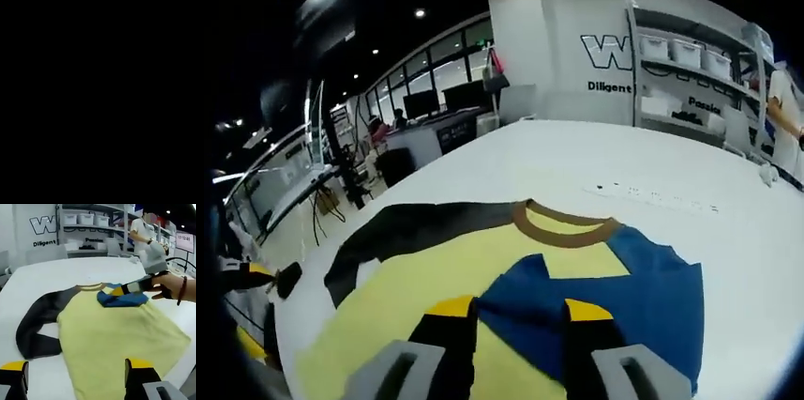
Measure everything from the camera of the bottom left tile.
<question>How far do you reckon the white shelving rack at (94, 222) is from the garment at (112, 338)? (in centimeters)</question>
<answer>approx. 253.3 centimeters</answer>
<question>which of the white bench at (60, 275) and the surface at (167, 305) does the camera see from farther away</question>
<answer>the white bench at (60, 275)</answer>
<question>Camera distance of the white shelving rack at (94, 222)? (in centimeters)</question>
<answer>approx. 201.0 centimeters</answer>
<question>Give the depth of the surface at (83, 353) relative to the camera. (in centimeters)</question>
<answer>approx. 21.2 centimeters</answer>
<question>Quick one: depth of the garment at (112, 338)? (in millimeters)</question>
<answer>approx. 256 millimeters</answer>
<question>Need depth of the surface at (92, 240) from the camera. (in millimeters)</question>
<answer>approx. 2663 millimeters</answer>
